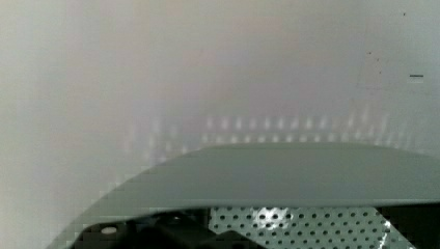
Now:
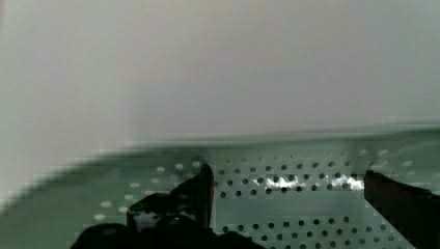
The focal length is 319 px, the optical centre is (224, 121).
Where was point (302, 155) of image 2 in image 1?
out of view
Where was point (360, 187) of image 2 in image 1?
out of view
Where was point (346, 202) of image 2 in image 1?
out of view
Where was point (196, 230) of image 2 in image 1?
on the gripper
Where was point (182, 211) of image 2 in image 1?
on the gripper
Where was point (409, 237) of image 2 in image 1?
on the gripper
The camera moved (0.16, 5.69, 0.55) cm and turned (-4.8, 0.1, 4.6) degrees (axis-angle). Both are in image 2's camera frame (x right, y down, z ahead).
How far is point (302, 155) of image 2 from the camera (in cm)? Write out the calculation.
In image 1: out of view, so can't triangulate
Depth ≈ 16.8 cm
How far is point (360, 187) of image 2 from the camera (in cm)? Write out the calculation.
In image 1: out of view, so can't triangulate
Depth ≈ 16.7 cm
